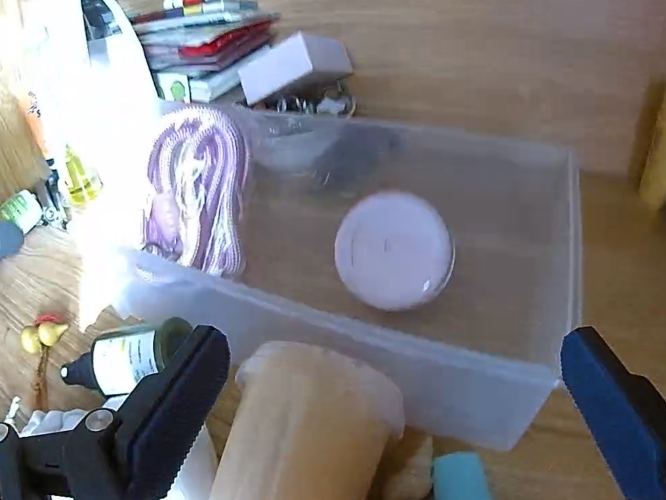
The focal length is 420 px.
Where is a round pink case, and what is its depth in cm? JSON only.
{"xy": [393, 248], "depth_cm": 20.9}
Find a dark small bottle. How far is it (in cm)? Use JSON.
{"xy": [128, 359], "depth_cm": 15.9}
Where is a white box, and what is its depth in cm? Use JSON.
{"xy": [290, 65], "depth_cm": 30.9}
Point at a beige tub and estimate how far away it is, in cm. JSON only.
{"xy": [304, 445], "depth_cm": 11.9}
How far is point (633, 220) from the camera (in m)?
0.296
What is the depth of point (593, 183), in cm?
34.2
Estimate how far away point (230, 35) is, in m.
0.299
